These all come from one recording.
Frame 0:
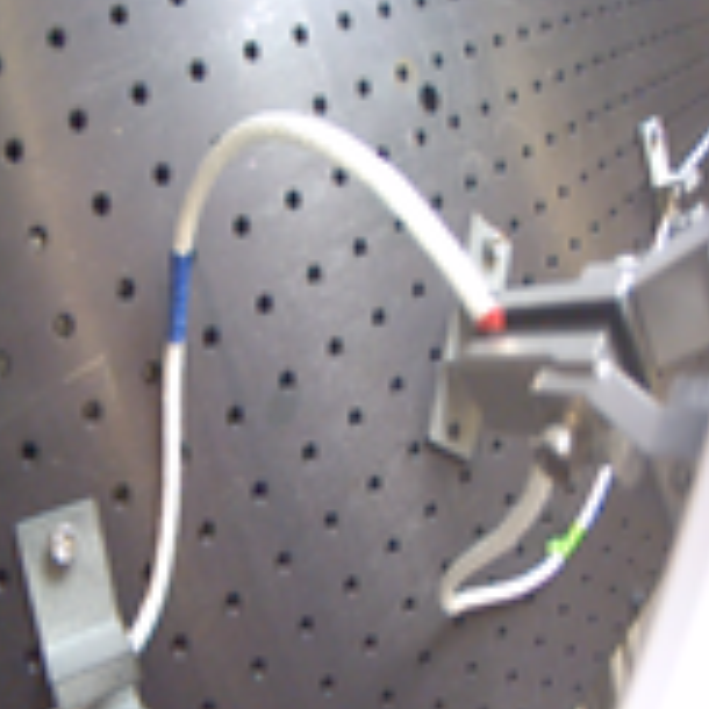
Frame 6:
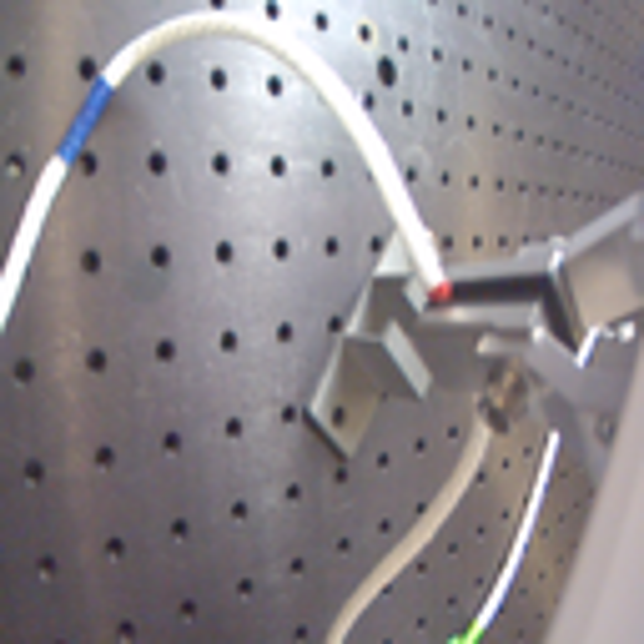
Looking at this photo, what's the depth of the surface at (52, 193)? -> Around 14.9cm.
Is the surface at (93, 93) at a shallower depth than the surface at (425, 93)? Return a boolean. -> true
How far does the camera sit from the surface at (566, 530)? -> Approximately 35.9cm.
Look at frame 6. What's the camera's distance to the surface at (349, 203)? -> 22.7cm.
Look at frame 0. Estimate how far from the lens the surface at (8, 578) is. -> Looks like 18.4cm.
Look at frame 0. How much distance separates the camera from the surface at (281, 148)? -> Maybe 24.3cm.
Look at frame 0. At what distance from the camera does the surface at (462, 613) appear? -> I'd estimate 29.8cm.
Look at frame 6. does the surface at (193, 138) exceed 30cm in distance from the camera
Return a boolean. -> false
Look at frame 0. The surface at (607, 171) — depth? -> Around 37.6cm.
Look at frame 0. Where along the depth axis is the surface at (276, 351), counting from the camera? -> I'd say 24.2cm.
